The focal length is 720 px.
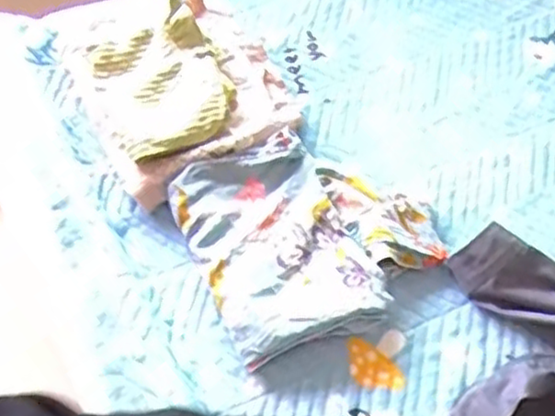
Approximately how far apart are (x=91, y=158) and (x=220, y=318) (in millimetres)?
278

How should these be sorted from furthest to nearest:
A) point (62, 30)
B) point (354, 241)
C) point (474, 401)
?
point (62, 30) → point (354, 241) → point (474, 401)

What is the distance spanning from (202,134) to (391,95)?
0.298m

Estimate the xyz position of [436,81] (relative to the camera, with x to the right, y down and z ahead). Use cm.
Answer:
(23.5, -18.7, 105.5)

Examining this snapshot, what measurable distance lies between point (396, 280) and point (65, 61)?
54.5cm

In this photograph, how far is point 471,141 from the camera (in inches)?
39.23

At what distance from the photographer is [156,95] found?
92.6cm

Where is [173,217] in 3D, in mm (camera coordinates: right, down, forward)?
(-130, 11, 898)

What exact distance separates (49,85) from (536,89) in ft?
2.291

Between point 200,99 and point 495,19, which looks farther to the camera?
point 495,19

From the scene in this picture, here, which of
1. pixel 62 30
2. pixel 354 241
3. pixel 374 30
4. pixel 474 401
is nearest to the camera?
pixel 474 401

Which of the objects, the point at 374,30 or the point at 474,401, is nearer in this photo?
the point at 474,401

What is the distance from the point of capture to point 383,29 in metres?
1.108

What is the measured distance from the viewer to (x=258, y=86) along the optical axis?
983 millimetres

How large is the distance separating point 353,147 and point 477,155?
0.560ft

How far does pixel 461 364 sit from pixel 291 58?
494 mm

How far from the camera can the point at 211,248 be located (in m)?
0.867

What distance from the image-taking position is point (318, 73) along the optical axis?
105.9 cm

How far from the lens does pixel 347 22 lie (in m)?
1.106

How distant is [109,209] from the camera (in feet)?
2.932

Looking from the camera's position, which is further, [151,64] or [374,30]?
[374,30]

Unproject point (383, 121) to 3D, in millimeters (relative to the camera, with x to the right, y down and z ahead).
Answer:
(149, -121, 1008)

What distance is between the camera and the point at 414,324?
0.864 m
